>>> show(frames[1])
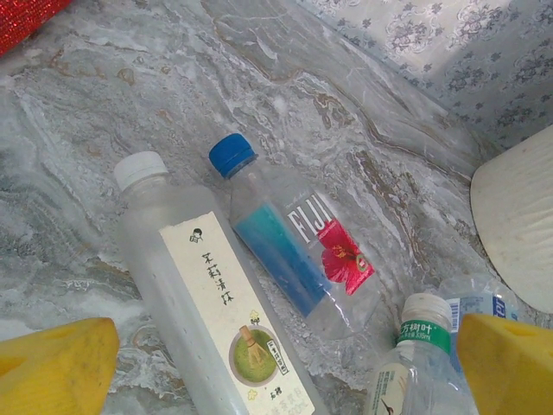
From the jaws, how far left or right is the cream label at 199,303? 4.3 centimetres to the left
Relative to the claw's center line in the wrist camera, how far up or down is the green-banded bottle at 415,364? 13.9 centimetres down
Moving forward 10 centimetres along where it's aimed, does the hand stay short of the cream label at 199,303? no
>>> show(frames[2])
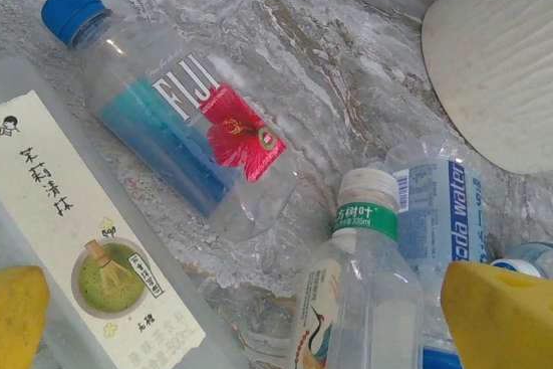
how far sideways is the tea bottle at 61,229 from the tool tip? 6.8 centimetres to the left
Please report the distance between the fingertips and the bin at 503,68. 34.4 centimetres
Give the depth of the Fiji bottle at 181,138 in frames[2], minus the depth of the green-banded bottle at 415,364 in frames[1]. -5.3 centimetres
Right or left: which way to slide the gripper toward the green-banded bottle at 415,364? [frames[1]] right
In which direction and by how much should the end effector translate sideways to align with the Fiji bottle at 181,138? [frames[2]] 2.9 centimetres to the left
